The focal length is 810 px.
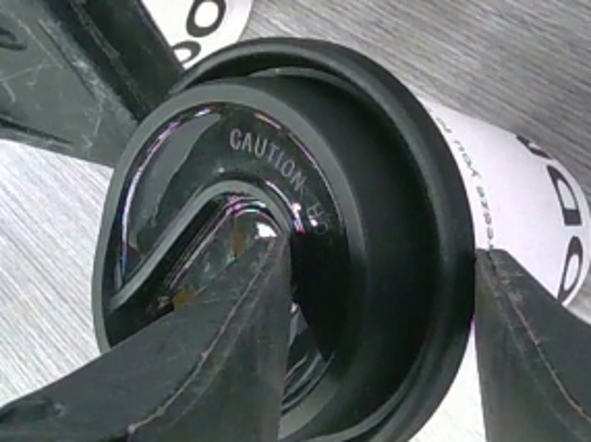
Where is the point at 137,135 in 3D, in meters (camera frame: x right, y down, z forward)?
(-0.031, -0.017, 0.169)

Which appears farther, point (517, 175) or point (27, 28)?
point (517, 175)

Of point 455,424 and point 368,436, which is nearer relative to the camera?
point 368,436

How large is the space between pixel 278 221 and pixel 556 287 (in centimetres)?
8.5

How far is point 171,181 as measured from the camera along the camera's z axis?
16.9 cm

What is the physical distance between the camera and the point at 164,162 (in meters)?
0.168

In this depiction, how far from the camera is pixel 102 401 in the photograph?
0.081 meters

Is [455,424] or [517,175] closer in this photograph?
[517,175]

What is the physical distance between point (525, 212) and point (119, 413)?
12.7 centimetres

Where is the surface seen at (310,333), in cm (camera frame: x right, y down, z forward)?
(0.3, 1.9, 14.5)

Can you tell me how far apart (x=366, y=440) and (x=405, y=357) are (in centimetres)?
1.7

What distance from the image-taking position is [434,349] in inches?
5.58

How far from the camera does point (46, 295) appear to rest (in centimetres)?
40.9

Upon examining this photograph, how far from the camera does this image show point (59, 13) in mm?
161

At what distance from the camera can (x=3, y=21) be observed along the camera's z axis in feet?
0.535

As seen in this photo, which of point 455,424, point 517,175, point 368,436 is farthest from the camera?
point 455,424

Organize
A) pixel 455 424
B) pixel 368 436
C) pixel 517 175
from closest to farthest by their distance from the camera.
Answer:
1. pixel 368 436
2. pixel 517 175
3. pixel 455 424

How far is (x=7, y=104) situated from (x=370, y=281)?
89mm

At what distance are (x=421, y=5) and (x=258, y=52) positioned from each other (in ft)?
0.400

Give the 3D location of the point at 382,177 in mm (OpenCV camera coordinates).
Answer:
(16, -8, 142)

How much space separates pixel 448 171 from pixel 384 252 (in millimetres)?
20

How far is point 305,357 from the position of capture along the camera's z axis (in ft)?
0.476

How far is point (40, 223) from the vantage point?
16.22 inches
